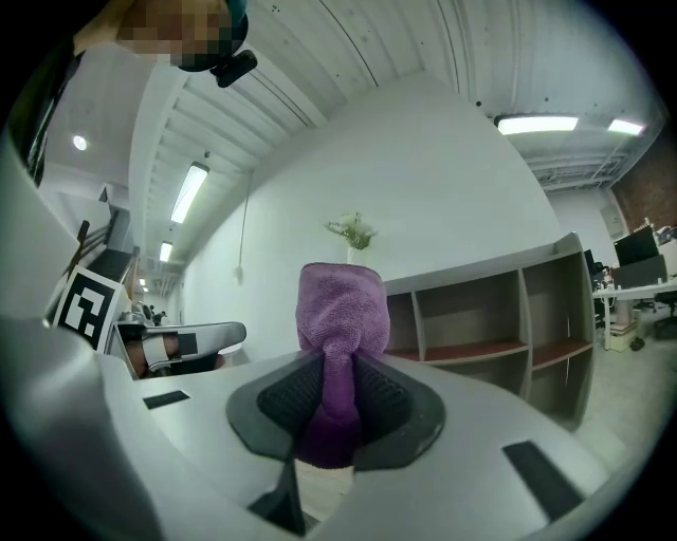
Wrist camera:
**Question:** So how far away from us is point (225, 169) in this picture, in inches?
**Answer:** approximately 54.9 in

**Question:** So how far away from us is point (279, 190) in this picture, in inches?
**Answer:** approximately 43.5 in

**Question:** So how far away from us is point (257, 135) in this picture, in inches?
**Answer:** approximately 45.3 in

